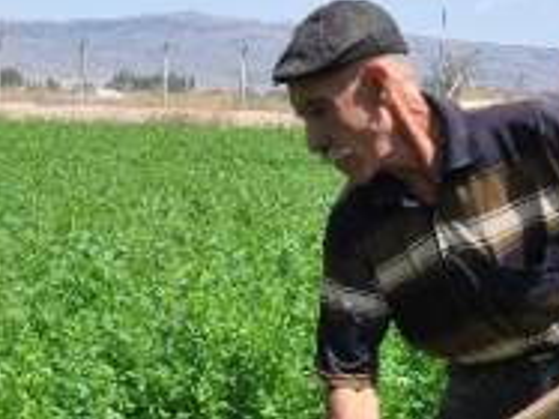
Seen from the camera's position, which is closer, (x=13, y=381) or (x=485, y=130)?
(x=485, y=130)

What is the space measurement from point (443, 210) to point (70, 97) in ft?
239

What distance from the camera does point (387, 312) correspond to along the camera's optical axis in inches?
184

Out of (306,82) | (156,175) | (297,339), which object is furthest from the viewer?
(156,175)

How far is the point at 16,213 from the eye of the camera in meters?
16.3

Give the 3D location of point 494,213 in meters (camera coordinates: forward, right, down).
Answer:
(4.51, 0.53, 0.01)

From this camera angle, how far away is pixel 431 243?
4539 mm

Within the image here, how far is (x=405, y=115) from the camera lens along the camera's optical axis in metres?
4.40

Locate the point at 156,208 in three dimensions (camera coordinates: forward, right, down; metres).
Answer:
(17.53, -1.20, -0.01)

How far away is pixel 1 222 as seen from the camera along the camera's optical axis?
1527cm

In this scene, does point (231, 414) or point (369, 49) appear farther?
point (231, 414)

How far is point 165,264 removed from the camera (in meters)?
11.4

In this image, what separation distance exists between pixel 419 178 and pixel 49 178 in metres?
17.6

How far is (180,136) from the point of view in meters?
38.6

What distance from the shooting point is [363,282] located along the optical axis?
4.62 meters

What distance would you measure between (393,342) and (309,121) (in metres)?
5.39

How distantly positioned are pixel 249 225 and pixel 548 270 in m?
12.0

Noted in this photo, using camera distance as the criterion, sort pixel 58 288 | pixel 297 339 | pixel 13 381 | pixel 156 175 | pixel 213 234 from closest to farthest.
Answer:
pixel 13 381 < pixel 297 339 < pixel 58 288 < pixel 213 234 < pixel 156 175

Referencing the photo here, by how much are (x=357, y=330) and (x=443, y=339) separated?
0.83 feet

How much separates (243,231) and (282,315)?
5973mm

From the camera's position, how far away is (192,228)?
15.2 metres

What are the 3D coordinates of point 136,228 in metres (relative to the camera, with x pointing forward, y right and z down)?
(14.46, -1.16, 0.16)
